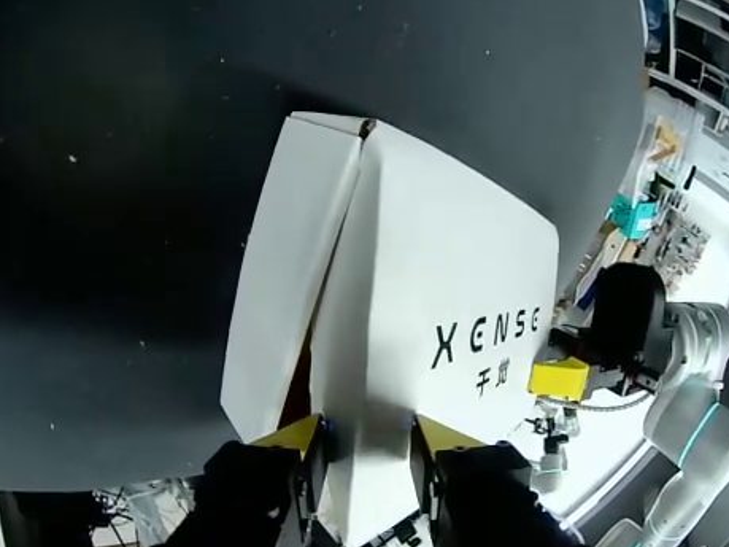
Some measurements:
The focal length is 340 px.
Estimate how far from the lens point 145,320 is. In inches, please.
The distance from the camera to point 145,320 is 4.2 inches.
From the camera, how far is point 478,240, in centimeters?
Point 478,240 lies at roughly 12.5 centimeters from the camera.
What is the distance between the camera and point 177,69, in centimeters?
The distance from the camera to point 177,69 is 7.3 centimeters.
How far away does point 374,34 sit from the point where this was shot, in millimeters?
Looking through the camera, point 374,34 is about 103 millimeters away.
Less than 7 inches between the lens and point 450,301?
yes
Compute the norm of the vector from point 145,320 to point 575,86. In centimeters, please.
Point 145,320 and point 575,86 sit about 33.7 centimeters from each other.
